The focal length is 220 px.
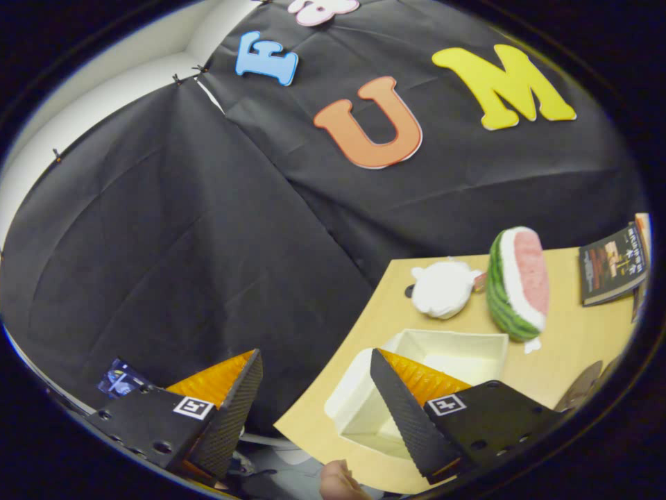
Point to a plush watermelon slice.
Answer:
(519,280)

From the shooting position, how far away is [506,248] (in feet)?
1.222

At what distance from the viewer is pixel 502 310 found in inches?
13.10

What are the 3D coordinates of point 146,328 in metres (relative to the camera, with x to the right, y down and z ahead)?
(-0.767, 0.371, 0.616)

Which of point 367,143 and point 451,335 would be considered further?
point 367,143

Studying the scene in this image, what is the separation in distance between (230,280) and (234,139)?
28.20 inches

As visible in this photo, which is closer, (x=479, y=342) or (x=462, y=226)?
(x=479, y=342)

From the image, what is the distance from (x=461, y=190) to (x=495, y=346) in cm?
51.9

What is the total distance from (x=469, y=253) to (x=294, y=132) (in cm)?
84.5

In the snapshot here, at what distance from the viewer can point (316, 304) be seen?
981 mm

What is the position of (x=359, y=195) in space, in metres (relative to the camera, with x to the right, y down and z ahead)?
(0.101, -0.233, 0.810)

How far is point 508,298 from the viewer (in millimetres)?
316

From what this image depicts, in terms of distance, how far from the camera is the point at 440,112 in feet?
1.456

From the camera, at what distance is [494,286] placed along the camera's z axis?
14.76 inches

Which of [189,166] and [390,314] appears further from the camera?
[189,166]

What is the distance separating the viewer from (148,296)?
64.7 cm

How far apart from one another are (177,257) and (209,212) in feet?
0.823

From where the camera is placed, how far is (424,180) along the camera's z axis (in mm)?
636
